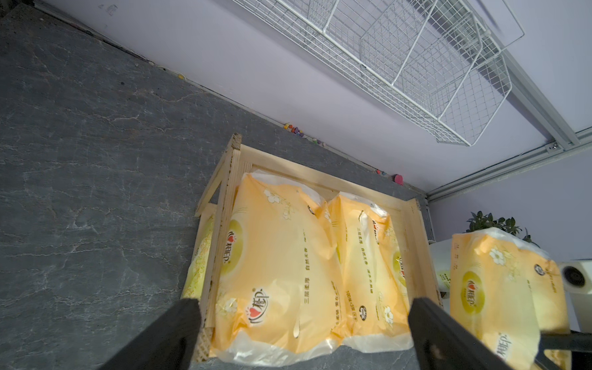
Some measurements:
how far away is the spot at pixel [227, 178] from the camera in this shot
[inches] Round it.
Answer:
About 8 in from the camera.
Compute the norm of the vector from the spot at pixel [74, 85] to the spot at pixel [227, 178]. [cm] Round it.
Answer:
Roughly 38 cm.
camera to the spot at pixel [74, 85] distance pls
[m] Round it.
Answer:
The spot at pixel [74, 85] sits about 0.38 m away.
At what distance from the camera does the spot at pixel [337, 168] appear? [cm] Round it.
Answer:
It's 64 cm away.
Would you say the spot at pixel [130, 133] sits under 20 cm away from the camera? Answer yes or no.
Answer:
no
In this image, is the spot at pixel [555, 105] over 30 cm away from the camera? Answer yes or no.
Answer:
yes
